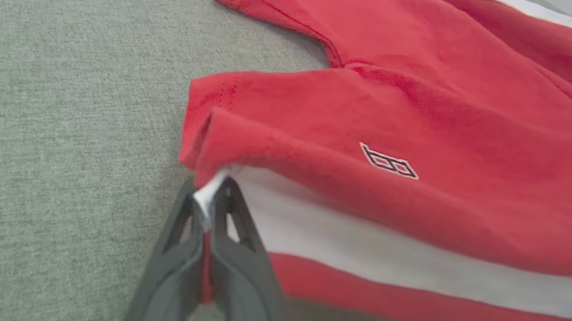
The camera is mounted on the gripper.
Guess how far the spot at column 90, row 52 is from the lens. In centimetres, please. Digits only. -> 18.5
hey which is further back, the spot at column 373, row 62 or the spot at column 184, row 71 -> spot at column 373, row 62
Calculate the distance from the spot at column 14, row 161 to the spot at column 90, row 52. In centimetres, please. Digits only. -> 7.4
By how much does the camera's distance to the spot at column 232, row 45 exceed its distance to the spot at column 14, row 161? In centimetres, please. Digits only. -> 10.0
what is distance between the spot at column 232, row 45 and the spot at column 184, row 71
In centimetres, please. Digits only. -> 4.4
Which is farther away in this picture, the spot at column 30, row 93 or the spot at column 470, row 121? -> spot at column 470, row 121
